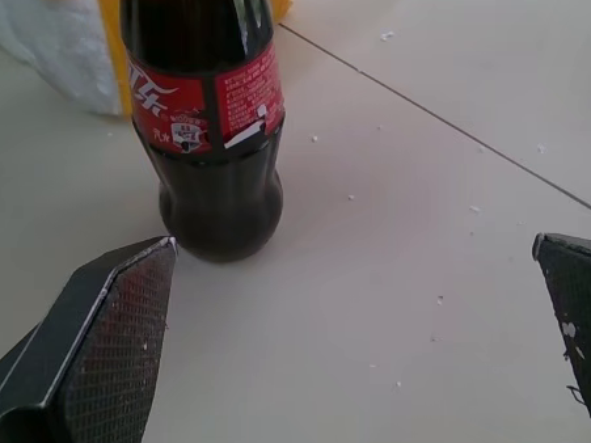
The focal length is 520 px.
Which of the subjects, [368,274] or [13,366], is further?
[368,274]

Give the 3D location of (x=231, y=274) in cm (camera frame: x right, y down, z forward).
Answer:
(-3.0, 2.5, 24.5)

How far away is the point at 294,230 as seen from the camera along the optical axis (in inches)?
10.30

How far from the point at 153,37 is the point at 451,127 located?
21.0cm

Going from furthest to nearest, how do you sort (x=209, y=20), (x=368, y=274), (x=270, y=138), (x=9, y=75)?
(x=9, y=75) → (x=368, y=274) → (x=270, y=138) → (x=209, y=20)

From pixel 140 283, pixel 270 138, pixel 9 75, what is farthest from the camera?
pixel 9 75

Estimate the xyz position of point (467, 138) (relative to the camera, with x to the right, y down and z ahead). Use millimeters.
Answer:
(103, -50, 312)

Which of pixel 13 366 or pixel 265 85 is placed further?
pixel 265 85

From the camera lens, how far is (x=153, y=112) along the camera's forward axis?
0.175 m

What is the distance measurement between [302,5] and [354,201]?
0.184 metres

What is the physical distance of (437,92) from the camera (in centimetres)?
33.5

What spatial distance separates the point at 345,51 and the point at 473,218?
15.0 cm

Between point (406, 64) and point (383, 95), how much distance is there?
38 millimetres

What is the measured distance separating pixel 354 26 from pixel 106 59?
7.57 inches

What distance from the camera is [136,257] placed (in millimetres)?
84

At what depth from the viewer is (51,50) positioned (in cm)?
24.9

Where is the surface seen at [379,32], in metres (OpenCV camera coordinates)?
(0.060, -0.135, 0.369)

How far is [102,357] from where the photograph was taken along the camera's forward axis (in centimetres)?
6.6

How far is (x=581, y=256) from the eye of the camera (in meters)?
0.088

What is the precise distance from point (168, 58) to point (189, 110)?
0.019m

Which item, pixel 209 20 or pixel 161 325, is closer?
pixel 161 325

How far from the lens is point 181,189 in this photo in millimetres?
208

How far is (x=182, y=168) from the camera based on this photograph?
0.193 metres
